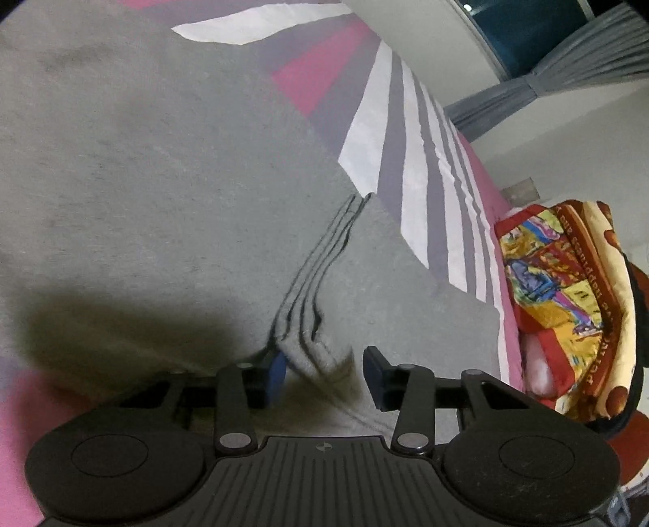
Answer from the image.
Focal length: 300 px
Comparing how far the surface at 292,331 and the striped bed sheet at 381,122 are from the camera, the farther is the striped bed sheet at 381,122.
Going straight from the bright patterned blanket at 568,304 to the striped bed sheet at 381,122 covers 62.1 centimeters.
The grey pants at 162,183 lies at roughly 12.2 centimeters from the camera.
The bright patterned blanket at 568,304 appears at a camera distance of 56.4 centimeters.
Between the surface at 361,412 and the surface at 311,56, the one closer to the camera is the surface at 361,412.
The distance between the lens and the surface at 358,148 is 29.8 centimeters.
Looking through the camera, the surface at 499,338 is about 46.8 centimeters away.
The straight-line distance between the grey pants at 162,183 and the surface at 292,331 is 9.7 centimeters.
